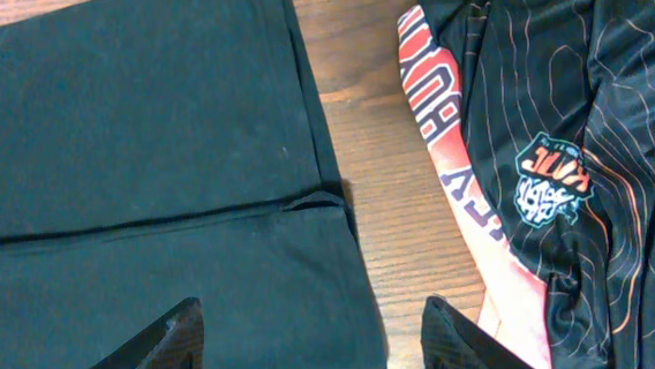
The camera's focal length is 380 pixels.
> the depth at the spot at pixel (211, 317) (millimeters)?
~268 mm
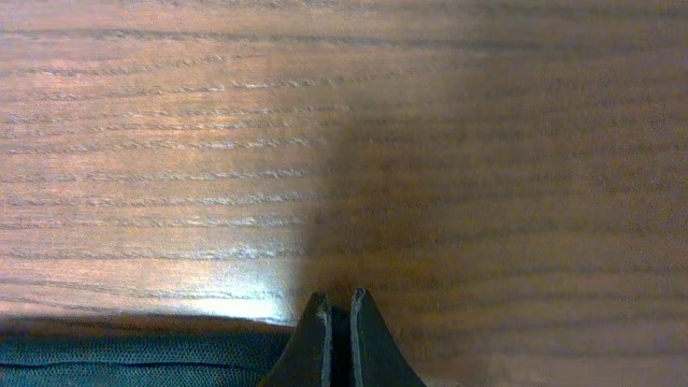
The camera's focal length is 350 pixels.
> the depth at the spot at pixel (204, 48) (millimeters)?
~99 mm
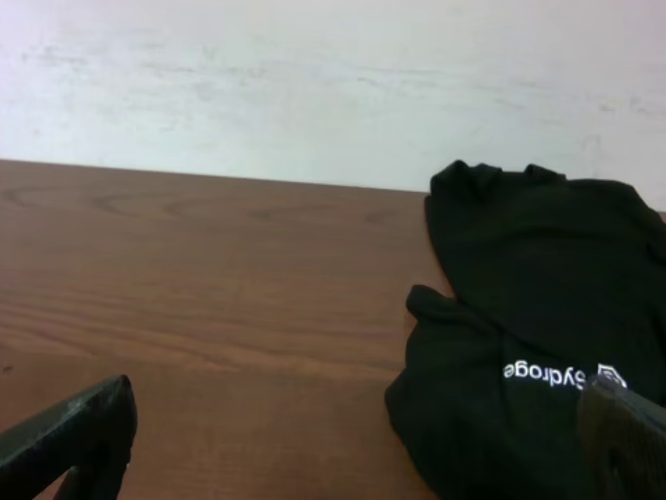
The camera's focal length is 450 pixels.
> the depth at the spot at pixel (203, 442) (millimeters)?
~280 mm
